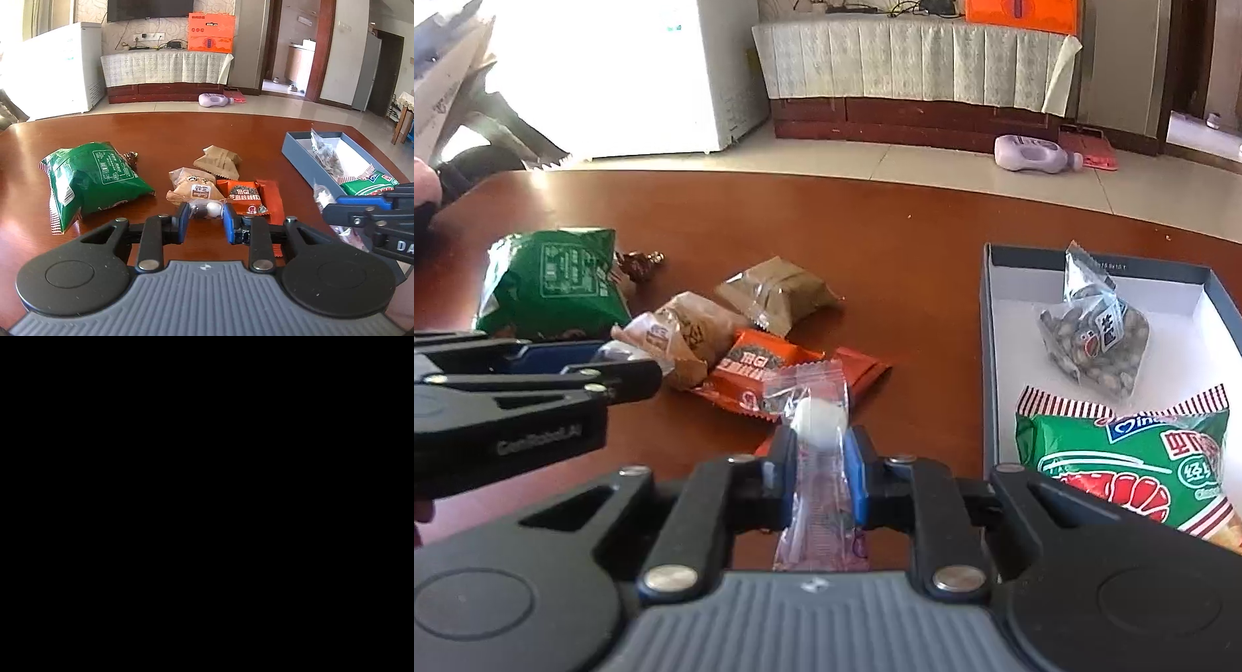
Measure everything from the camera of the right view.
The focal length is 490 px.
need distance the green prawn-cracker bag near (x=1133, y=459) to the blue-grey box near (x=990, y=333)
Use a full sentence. In the real scene, the green prawn-cracker bag near (x=1133, y=459) and the blue-grey box near (x=990, y=333) are separated by 10.7 cm, point to point.
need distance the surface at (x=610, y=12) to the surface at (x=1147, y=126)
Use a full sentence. In the real scene, the surface at (x=610, y=12) and the surface at (x=1147, y=126) are separated by 240.4 cm, point to point.
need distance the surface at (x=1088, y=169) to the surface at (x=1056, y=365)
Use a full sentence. In the real scene, the surface at (x=1088, y=169) and the surface at (x=1056, y=365) are separated by 176.5 cm, point to point.
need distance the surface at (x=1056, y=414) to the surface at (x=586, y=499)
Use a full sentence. In the real scene, the surface at (x=1056, y=414) and the surface at (x=586, y=499) are separated by 19.5 cm, point to point.
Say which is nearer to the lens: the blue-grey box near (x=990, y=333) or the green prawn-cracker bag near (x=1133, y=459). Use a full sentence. Looking at the blue-grey box near (x=990, y=333) and the green prawn-cracker bag near (x=1133, y=459), the camera sits closer to the green prawn-cracker bag.
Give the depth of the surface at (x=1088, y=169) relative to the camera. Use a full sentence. The distance from the camera to the surface at (x=1088, y=169) is 164.5 cm.
